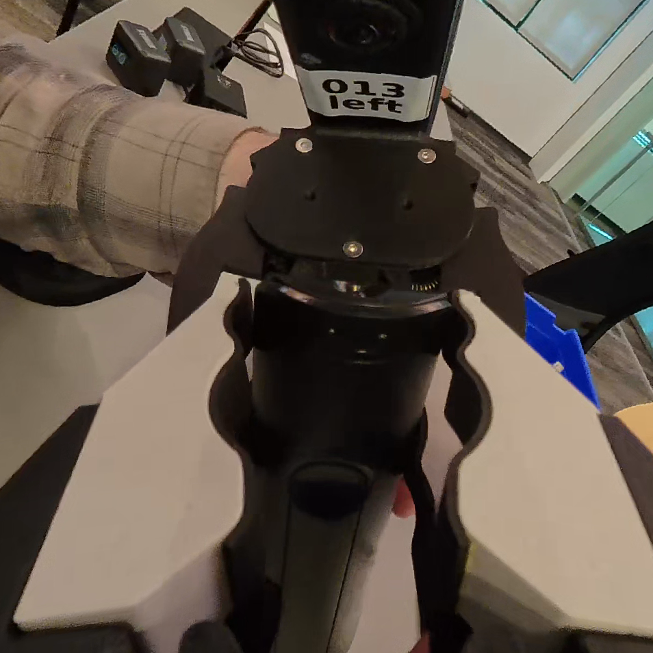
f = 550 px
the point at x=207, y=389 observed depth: 9.6 cm.
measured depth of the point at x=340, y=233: 17.0 cm.
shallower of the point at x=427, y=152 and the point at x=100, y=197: The point at x=427, y=152.
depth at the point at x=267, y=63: 107.3 cm.
